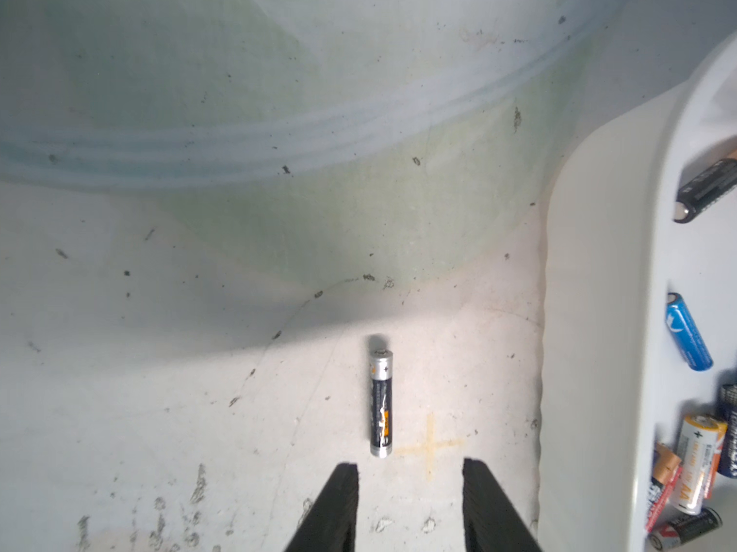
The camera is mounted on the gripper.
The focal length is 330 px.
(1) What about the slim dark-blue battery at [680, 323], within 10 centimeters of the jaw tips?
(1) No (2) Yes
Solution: 1
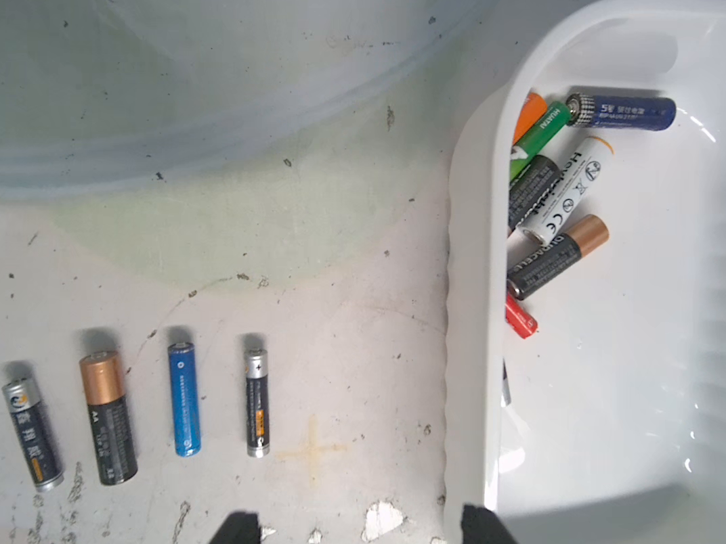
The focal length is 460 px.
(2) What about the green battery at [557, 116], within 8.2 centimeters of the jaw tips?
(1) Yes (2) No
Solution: 2
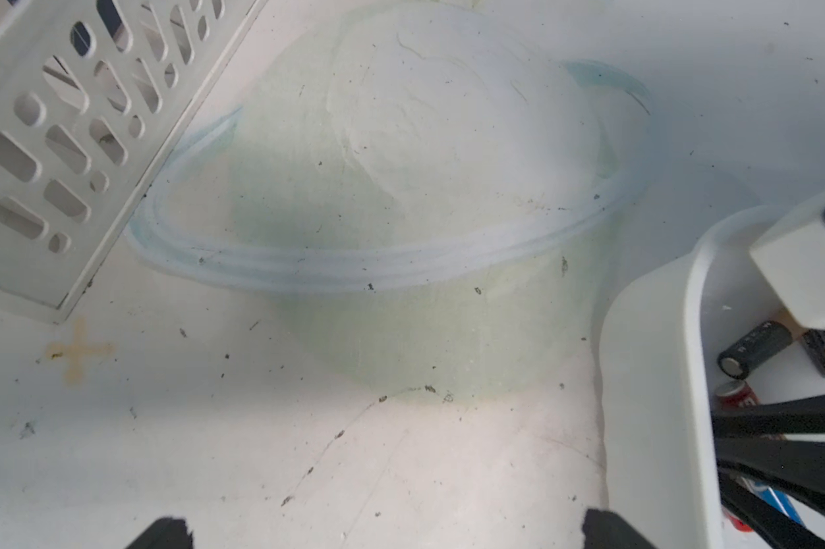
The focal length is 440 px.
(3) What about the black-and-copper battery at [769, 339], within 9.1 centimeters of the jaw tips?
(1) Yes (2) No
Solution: 2
